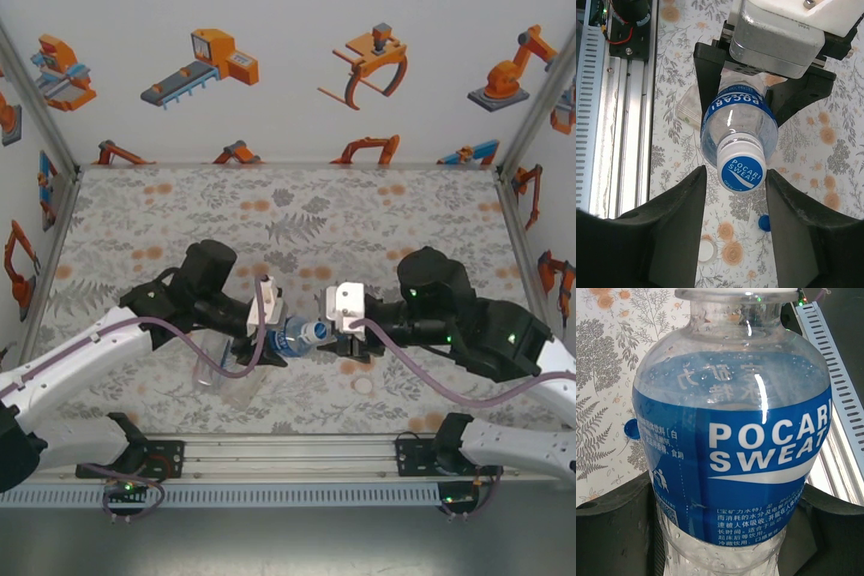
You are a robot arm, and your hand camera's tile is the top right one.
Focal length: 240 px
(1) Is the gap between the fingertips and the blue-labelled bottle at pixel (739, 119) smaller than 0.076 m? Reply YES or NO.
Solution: YES
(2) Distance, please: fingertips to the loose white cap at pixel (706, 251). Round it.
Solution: 13 in
